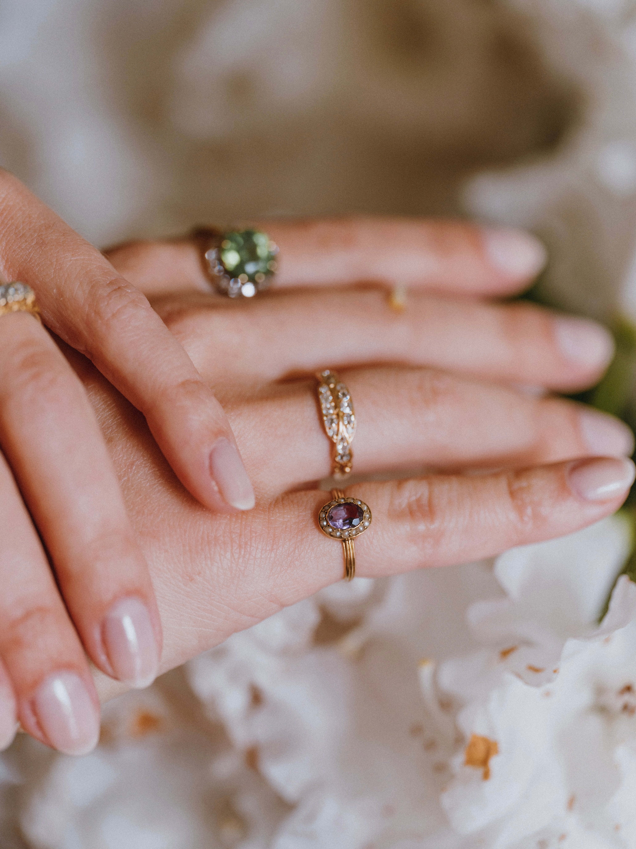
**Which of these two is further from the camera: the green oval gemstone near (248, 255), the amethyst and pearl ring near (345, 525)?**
The green oval gemstone

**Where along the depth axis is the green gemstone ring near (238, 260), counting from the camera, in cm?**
22.8 centimeters

